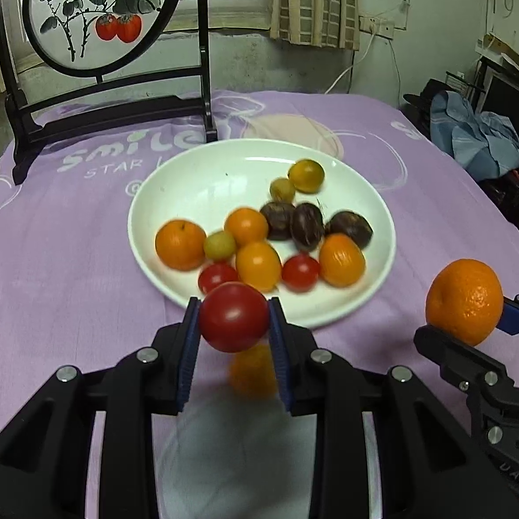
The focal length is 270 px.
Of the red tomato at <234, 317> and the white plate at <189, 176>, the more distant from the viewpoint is the white plate.
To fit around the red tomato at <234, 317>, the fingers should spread 3 centimetres.
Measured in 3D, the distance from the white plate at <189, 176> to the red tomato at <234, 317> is 24 centimetres.
